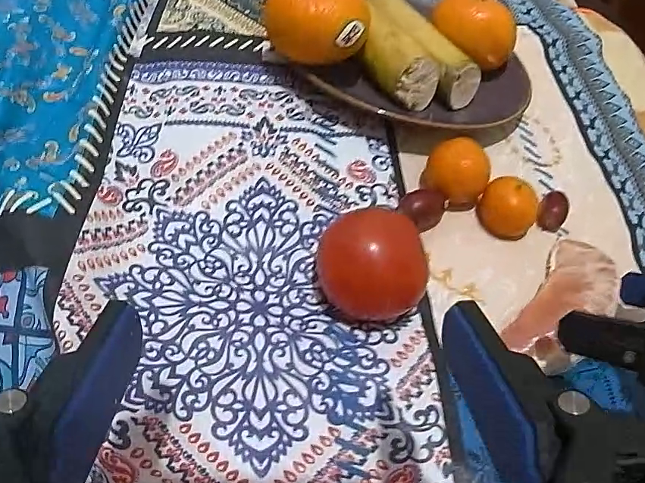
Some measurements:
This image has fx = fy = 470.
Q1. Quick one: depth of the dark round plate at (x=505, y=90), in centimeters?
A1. It's roughly 31.2cm from the lens.

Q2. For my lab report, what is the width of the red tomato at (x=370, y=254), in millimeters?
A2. Approximately 46mm.

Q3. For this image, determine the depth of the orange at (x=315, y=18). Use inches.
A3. Roughly 9.9in from the viewpoint.

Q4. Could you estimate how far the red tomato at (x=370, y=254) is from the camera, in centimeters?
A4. Roughly 18.3cm.

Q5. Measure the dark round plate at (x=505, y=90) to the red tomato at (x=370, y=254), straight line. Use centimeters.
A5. It comes to 20.4cm.

